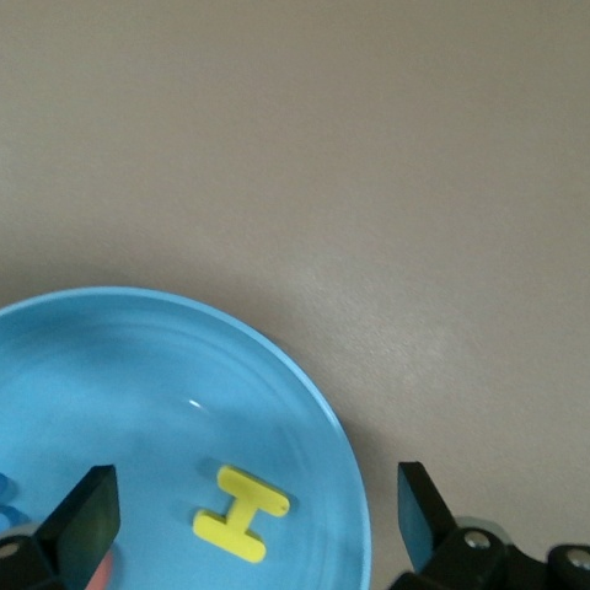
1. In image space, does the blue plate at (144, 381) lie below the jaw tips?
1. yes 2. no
2
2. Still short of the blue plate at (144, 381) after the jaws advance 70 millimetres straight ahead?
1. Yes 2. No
2
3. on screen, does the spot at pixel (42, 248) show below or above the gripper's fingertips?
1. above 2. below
1
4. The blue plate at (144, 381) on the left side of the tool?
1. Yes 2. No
1
